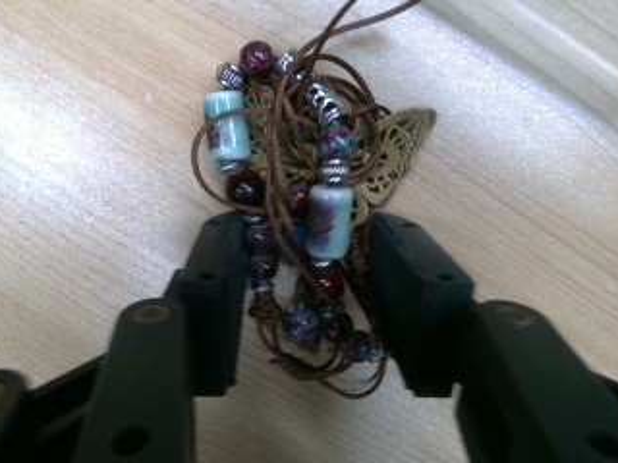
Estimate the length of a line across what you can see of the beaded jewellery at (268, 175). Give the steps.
Physical size ≈ 4.8 cm
Edges: (193, 161), (386, 199)
Apparent size = √((386 − 193)² + (199 − 161)²) = 197 px
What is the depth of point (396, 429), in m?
0.118
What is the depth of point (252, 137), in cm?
8.6
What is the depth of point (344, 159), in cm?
7.9
